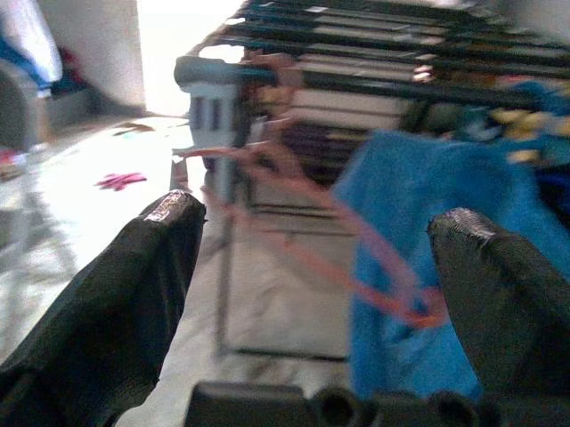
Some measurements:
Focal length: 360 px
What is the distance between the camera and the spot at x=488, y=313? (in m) 0.076
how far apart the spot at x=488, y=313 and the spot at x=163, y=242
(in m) 0.068
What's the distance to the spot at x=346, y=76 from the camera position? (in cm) 33.0
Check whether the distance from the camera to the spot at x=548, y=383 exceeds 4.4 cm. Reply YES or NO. YES
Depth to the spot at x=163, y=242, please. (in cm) 7.3
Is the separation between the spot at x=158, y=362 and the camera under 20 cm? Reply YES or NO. YES
